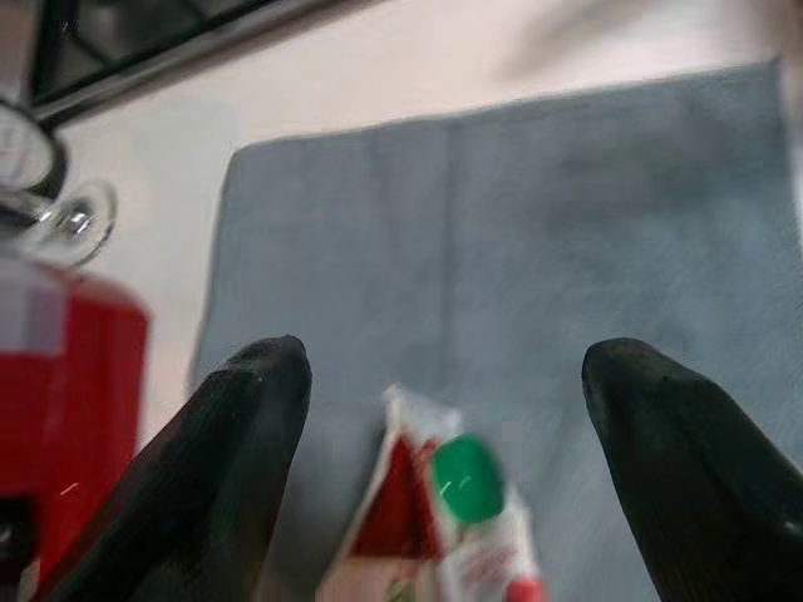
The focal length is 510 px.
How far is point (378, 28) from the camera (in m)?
0.294
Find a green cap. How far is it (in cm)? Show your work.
Position in the image: (468, 479)
Edge pixels: (448, 441), (487, 519)
Apparent size = √((487 − 448)² + (519 − 441)²) = 87 px
Real size ≈ 3.0 cm
Depth = focal length × real size / apparent size = 510 × 3.0 / 87 = 17.6 cm
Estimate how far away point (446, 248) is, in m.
0.242
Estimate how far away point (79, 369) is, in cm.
27.4
